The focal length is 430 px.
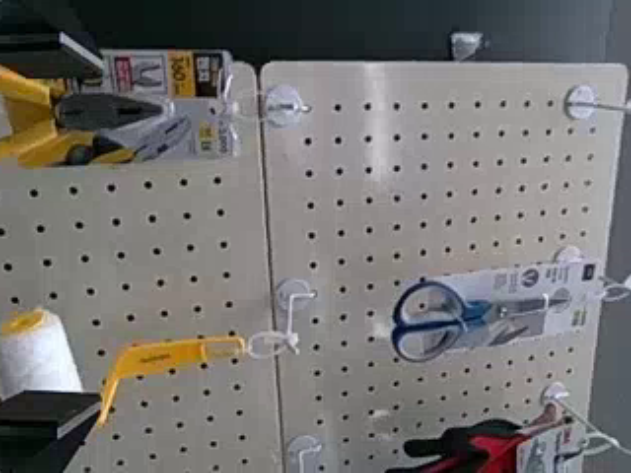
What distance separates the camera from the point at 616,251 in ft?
1.912

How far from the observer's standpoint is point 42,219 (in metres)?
0.341

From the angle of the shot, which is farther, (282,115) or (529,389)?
(529,389)

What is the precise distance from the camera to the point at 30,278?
0.348 meters

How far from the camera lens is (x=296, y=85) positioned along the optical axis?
375mm

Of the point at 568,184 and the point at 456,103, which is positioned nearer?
the point at 456,103

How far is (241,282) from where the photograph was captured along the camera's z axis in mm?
397

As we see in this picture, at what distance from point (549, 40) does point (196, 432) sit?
556 millimetres

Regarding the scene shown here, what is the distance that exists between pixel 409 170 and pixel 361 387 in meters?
0.233

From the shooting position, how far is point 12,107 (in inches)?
9.76

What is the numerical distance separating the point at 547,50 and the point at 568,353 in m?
0.360

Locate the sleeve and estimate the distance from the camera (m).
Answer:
(36,353), 0.262 m

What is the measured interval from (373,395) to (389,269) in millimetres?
143

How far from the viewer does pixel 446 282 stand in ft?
1.160

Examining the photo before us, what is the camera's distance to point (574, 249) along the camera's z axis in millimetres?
494

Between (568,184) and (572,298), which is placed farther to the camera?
(568,184)

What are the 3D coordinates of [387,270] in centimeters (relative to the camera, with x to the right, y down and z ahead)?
(7.3, 3.5, 43.4)

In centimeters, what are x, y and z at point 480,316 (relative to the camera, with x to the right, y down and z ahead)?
(14.0, 6.8, 36.5)
